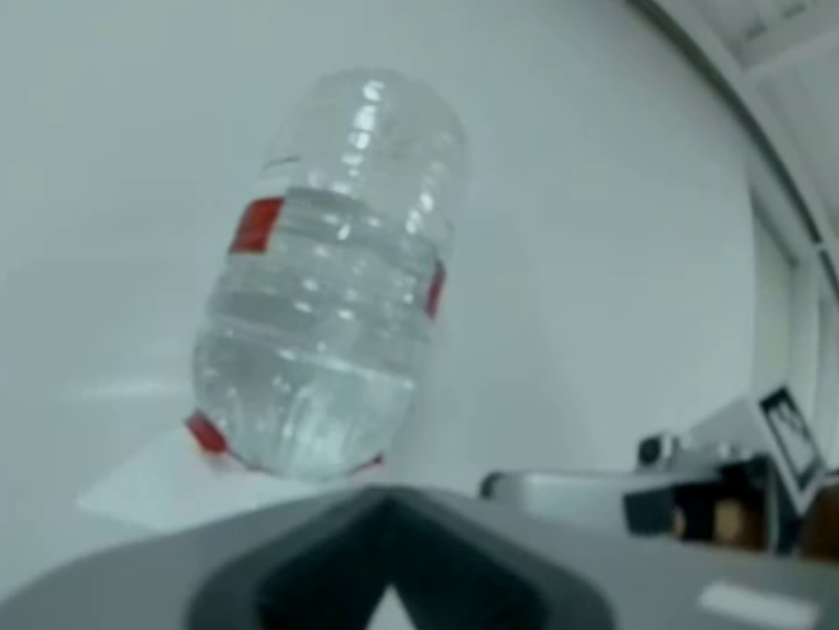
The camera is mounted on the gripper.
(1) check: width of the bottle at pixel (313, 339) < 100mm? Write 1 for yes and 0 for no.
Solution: 0
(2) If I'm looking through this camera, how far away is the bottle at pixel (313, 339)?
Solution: approx. 302mm
